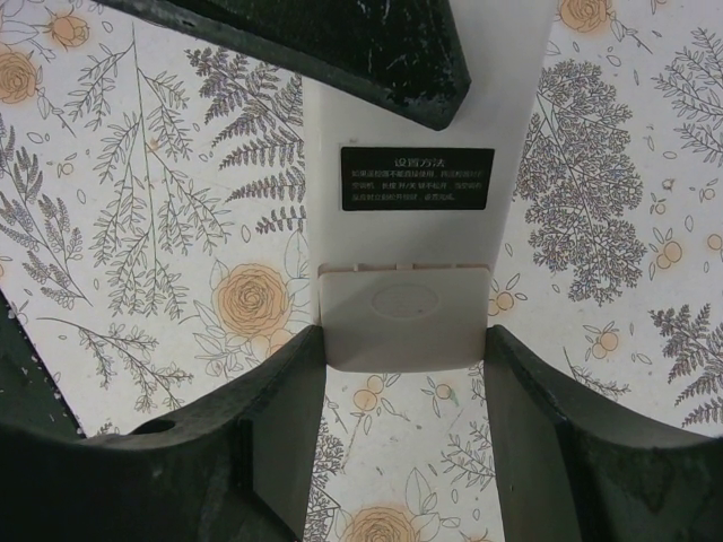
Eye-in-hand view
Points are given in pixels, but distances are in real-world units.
Measured point to point, the point at x=327, y=139 and the point at x=507, y=315 are 17.8 centimeters apart.
The nearer to the camera, of the point at x=273, y=281 and the point at x=374, y=155, is the point at x=374, y=155.
The point at x=327, y=139 is at a depth of 10.9 centimeters.
Of the point at x=568, y=412 and the point at x=507, y=315, nearest the camera position is the point at x=568, y=412.
The point at x=558, y=103 has a depth from the camera of 25.4 centimeters.
The camera is separated from the point at x=704, y=64 by 24.8 centimeters.
